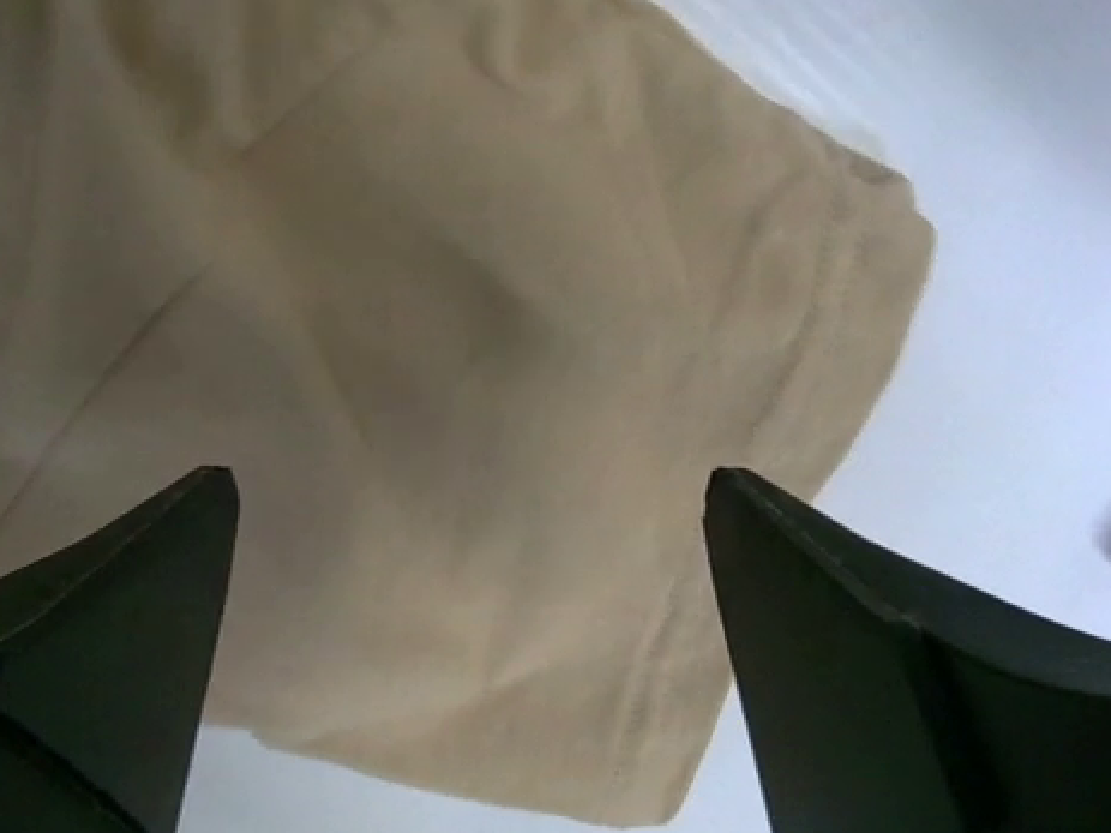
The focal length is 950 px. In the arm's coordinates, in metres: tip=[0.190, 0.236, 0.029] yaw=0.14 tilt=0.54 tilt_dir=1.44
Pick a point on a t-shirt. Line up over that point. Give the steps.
T-shirt: at (493, 363)
Spot straight below the gripper: (431, 375)
Gap right in the picture ≈ 0.013 m
Gap up in the picture ≈ 0.001 m
Picture right, in the arm's axes = (cos(yaw), sin(yaw)) = (cos(0.14), sin(0.14)) = (0.990, 0.140)
Picture up, in the arm's axes = (-sin(yaw), cos(yaw)) = (-0.140, 0.990)
Move = gap right × picture right + gap up × picture up = 0.013 × (0.990, 0.140) + 0.001 × (-0.140, 0.990) = (0.013, 0.003) m
Target = tip + move = (0.190, 0.236) + (0.013, 0.003) = (0.203, 0.239) m
Distance to move = √(0.013² + 0.003²) = 0.013 m
Lined up already (within 0.02 m)? 0.013 < 0.02, so yes
